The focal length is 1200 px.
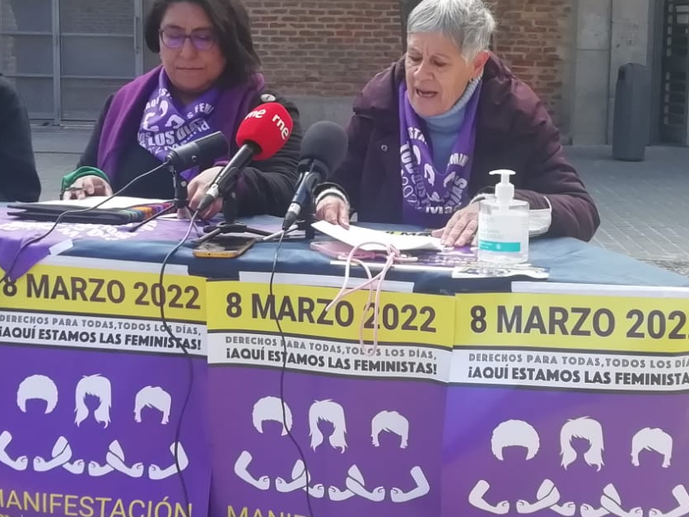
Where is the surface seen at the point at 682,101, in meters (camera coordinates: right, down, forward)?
(4.61, -2.14, 16.10)

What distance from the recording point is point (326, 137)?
3360mm

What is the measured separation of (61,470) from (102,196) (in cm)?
94

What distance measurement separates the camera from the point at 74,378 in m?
3.19

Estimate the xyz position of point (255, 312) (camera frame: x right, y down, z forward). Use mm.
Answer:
(-218, 130, 2968)

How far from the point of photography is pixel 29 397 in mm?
3231

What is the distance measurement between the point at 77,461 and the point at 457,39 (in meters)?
1.58

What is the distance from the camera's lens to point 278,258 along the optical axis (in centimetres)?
295

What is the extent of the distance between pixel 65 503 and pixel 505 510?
116 centimetres

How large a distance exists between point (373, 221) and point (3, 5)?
13959mm

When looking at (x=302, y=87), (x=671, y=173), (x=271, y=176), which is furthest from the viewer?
(x=302, y=87)

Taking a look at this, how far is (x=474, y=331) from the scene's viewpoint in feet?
9.32

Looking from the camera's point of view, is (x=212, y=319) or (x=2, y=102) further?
(x=2, y=102)

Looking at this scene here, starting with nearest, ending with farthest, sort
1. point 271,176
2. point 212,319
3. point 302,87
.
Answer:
point 212,319 < point 271,176 < point 302,87

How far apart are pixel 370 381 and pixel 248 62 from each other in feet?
4.84

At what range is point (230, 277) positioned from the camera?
297 cm

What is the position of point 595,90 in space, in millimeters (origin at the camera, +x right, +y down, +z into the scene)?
(3364, -2246, 15840)

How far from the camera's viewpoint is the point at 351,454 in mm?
2968

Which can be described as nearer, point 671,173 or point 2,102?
point 2,102

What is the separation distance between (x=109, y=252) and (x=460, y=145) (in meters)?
1.16

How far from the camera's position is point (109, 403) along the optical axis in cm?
316

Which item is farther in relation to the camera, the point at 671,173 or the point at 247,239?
the point at 671,173

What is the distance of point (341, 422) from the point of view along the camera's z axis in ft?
9.73
